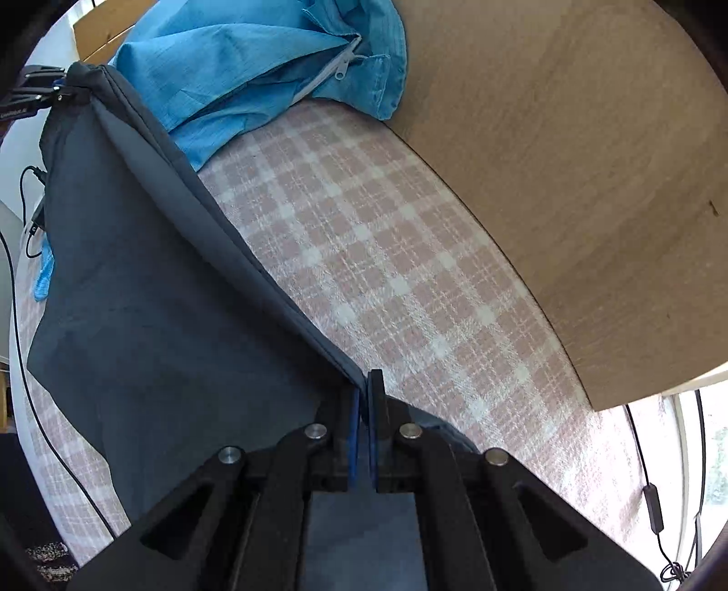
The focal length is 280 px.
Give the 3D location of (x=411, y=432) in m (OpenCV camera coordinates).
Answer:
(0.014, 0.040, 0.079)

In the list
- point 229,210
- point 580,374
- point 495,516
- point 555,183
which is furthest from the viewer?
point 229,210

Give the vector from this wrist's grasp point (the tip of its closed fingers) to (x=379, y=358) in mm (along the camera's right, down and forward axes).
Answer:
(7, -4, 32)

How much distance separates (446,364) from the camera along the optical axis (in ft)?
0.525

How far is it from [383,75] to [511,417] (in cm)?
28.7

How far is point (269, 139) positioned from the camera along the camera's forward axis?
0.227m

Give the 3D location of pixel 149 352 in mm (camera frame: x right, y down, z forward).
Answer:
(-133, 31, 134)

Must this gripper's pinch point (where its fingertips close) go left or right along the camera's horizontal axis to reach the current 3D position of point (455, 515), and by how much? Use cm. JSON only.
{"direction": "right", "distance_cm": 1.9}

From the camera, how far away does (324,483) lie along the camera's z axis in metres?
0.065

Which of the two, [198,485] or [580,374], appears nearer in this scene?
[198,485]

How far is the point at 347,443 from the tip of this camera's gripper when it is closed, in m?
0.055

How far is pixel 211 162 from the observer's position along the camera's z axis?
0.724 feet

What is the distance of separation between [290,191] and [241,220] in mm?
44

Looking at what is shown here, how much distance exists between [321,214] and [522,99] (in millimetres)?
157

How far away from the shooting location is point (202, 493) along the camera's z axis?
5.1cm

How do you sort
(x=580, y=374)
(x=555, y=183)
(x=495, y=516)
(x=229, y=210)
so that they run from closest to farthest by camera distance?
(x=495, y=516)
(x=555, y=183)
(x=580, y=374)
(x=229, y=210)

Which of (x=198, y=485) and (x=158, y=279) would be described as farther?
(x=158, y=279)

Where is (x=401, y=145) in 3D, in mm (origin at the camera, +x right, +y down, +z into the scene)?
(33, -143, 225)

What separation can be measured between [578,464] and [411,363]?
0.499 feet

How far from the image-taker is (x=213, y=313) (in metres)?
0.147

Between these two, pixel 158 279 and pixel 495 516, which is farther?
pixel 158 279

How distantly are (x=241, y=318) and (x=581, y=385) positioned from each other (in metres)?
0.232

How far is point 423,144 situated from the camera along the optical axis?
20.7cm

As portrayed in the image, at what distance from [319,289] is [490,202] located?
0.134m

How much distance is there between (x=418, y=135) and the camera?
0.676 ft

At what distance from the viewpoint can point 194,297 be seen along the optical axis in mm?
145

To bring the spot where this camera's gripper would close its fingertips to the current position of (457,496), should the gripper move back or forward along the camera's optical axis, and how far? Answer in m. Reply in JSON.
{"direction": "back", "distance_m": 0.077}
